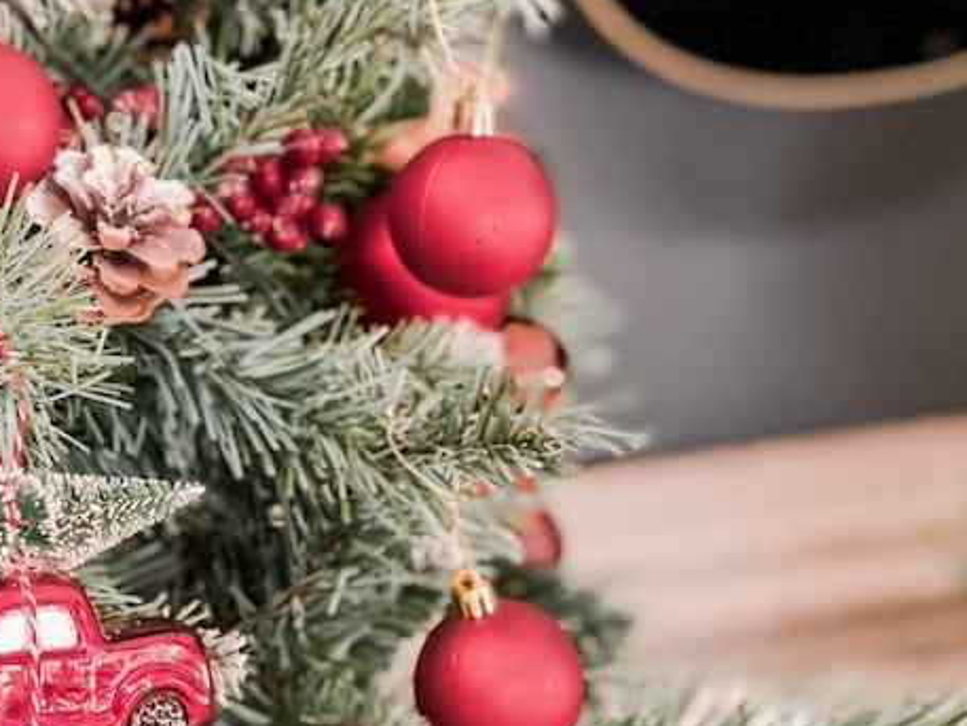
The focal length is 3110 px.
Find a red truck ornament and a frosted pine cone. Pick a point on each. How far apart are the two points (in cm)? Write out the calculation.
Red truck ornament: at (13, 684), depth ≈ 82.2 cm
Frosted pine cone: at (121, 227), depth ≈ 87.9 cm
Offset in the image plane ≈ 12.4 cm
Depth offset = 87.9 - 82.2 = 5.7 cm
Distance = √(offset in the image plane² + depth offset²) = √(12.4² + 5.7²) = 13.6 cm
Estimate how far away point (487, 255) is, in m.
0.906
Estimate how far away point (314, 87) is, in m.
0.929
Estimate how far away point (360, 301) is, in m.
1.038
